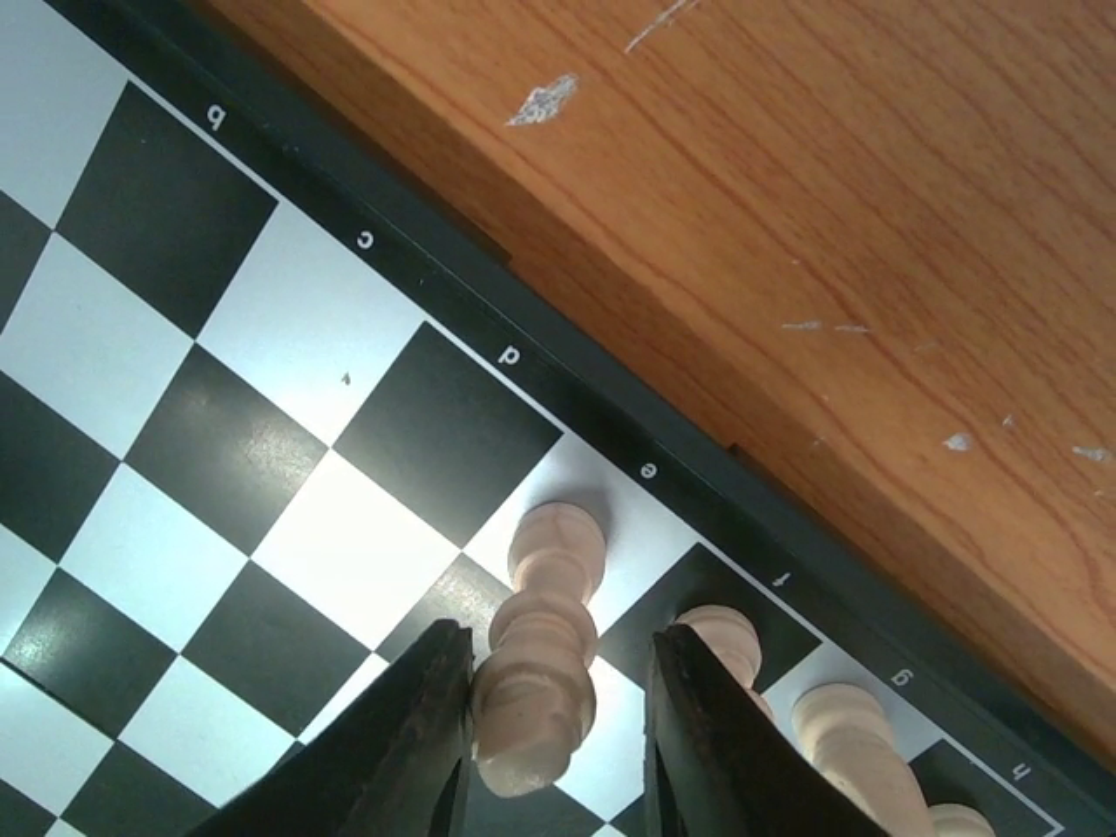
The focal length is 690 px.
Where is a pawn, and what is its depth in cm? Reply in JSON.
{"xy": [532, 689], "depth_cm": 8.3}
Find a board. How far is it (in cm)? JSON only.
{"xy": [288, 405], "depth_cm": 12.7}
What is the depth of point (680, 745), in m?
0.073
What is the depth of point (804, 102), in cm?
11.7
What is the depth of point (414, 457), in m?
0.127
